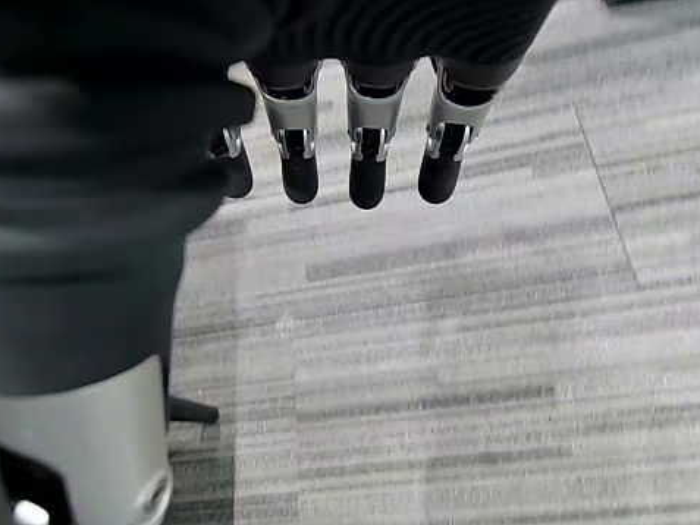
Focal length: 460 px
Relative to the camera, the spot at (395, 74) sits at a depth of 13.0 cm.
The spot at (234, 192) appears at a camera distance of 16.5 cm.
The camera's distance to the spot at (558, 395) comes out to 56.3 cm.
Between the spot at (587, 113) and the spot at (457, 68), the one that lies farther from the camera is the spot at (587, 113).
The spot at (458, 456) lies at roughly 55.4 cm from the camera.
The scene depth at the spot at (113, 509) is 5.7 cm.
